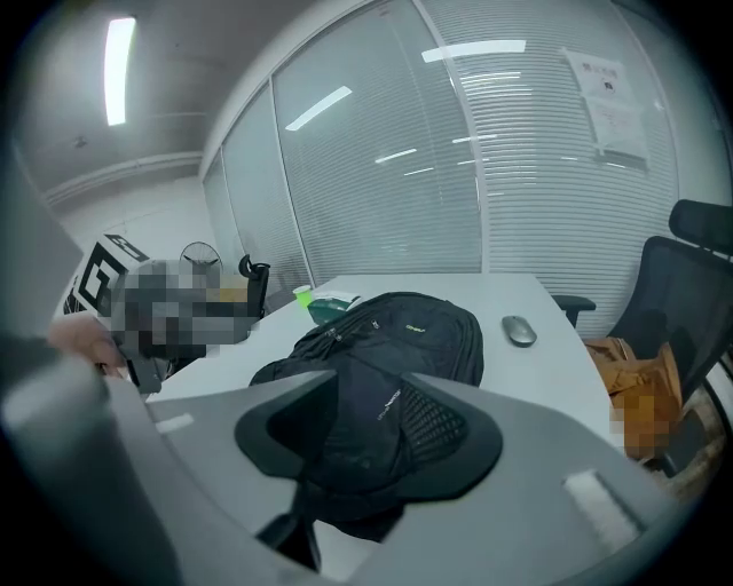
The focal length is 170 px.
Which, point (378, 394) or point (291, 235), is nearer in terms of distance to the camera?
point (378, 394)

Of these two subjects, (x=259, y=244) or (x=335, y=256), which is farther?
(x=259, y=244)

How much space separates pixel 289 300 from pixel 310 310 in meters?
1.195

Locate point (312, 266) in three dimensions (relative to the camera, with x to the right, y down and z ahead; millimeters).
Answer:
(-406, -174, 1190)

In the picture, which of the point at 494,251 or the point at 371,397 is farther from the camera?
the point at 494,251

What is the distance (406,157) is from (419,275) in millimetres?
530

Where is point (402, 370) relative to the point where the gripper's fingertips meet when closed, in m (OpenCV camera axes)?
(0.063, 0.081, 0.166)

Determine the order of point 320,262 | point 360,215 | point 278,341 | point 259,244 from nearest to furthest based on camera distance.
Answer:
point 278,341 < point 360,215 < point 320,262 < point 259,244

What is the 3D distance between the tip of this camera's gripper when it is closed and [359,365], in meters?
0.205

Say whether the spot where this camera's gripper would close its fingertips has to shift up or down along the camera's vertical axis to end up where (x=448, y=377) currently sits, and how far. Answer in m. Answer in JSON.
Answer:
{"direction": "down", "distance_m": 0.073}

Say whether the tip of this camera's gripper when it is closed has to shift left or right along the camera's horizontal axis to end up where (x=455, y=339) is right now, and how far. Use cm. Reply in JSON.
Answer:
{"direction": "right", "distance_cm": 15.5}

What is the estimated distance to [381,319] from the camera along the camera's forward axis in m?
0.401

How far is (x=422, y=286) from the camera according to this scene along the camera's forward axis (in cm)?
65.5

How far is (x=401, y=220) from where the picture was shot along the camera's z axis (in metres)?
0.755

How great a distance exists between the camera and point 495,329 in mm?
341

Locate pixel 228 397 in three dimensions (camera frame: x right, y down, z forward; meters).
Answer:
(-0.056, 0.043, 0.051)

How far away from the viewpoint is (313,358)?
12.47 inches

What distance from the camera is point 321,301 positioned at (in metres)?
0.499

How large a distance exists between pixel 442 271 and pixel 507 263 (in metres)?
0.283

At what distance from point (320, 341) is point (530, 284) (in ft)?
2.251

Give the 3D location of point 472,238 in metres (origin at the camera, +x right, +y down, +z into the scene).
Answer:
(0.424, -0.213, 0.634)

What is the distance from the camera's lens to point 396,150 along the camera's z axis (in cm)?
62.8

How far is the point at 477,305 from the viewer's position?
0.451m

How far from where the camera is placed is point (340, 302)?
1.522ft

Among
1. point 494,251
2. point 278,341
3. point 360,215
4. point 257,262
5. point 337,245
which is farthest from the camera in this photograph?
point 257,262

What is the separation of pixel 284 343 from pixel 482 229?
809 millimetres

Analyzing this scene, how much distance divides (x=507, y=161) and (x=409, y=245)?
540mm
